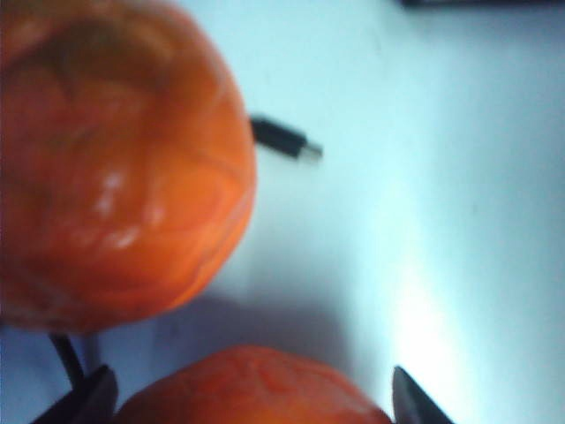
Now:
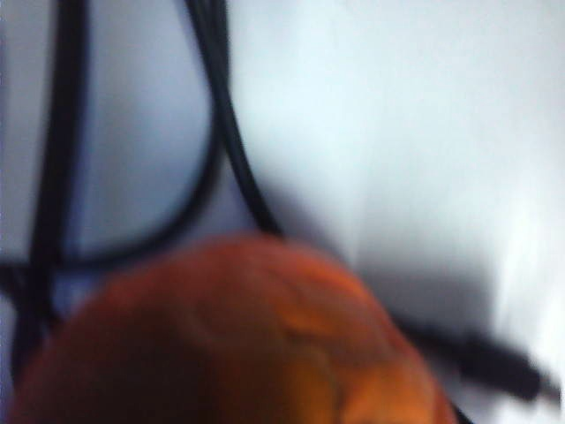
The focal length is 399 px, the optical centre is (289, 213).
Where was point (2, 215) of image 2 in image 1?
out of view
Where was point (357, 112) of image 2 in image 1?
out of view
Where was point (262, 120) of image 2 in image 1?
out of view
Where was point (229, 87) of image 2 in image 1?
out of view
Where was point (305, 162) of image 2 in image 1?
out of view
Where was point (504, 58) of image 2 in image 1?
out of view
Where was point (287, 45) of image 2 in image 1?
out of view
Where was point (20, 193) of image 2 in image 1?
out of view
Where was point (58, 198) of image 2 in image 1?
out of view
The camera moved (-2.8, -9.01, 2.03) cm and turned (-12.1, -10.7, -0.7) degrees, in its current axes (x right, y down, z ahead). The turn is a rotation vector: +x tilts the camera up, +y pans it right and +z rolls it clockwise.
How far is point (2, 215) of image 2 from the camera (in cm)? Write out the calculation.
Same point in image 1: out of view, so can't triangulate
Depth by eye ~ 11.2 cm
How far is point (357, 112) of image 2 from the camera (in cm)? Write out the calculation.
Same point in image 1: out of view, so can't triangulate
Depth by eye ~ 9.8 cm
